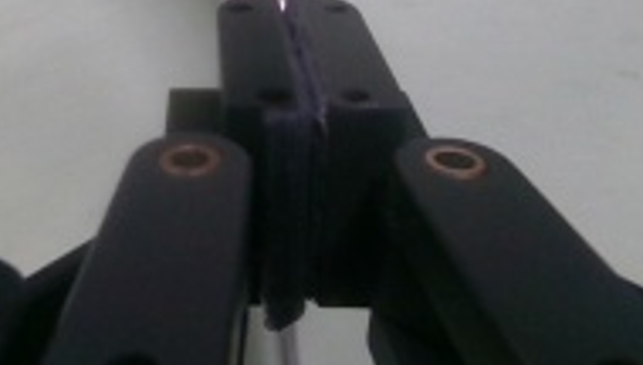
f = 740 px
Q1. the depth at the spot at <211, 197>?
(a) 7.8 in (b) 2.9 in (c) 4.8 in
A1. (b)

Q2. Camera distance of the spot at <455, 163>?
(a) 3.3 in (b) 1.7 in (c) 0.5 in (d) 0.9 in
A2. (a)

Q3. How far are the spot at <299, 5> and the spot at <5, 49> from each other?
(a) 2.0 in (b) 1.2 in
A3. (a)

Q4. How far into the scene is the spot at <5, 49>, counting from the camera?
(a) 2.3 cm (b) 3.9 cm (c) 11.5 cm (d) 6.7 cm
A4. (c)

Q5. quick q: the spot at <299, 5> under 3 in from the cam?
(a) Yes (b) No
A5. (b)

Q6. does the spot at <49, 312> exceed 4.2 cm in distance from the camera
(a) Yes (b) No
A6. (a)

